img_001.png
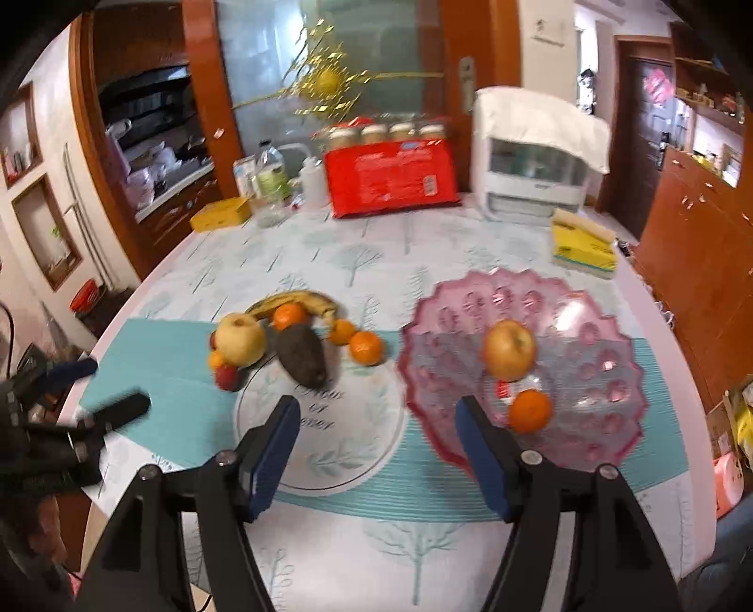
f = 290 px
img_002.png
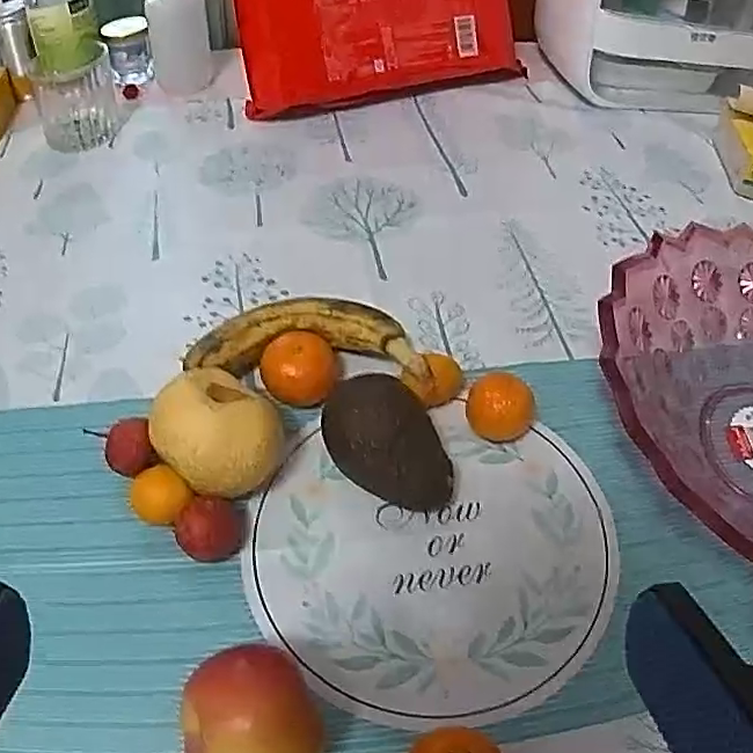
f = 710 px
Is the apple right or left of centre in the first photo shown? right
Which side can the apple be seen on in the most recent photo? left
